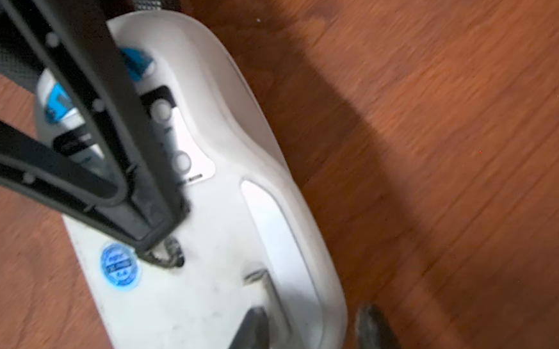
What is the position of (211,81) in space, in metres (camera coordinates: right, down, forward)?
(-0.016, -0.021, 0.101)

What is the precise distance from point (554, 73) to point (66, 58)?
0.121m

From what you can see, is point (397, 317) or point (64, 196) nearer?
point (64, 196)

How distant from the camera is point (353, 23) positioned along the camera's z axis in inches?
4.98

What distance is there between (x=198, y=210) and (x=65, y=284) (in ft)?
0.282

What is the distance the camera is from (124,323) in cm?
11.9

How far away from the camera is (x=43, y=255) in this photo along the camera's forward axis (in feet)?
0.553

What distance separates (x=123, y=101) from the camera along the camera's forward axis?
0.093 metres

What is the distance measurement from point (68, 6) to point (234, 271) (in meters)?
0.063

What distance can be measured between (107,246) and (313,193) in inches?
2.23

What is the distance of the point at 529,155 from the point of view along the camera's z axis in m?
0.114

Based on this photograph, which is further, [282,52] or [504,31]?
[282,52]

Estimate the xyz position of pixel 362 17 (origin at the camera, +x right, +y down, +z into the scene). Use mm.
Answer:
(26, -45, 125)

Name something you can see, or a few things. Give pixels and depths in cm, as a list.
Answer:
- mouse (191, 309): 11.2 cm

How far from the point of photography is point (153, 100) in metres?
0.101

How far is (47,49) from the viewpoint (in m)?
0.086

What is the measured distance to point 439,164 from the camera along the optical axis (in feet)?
0.399
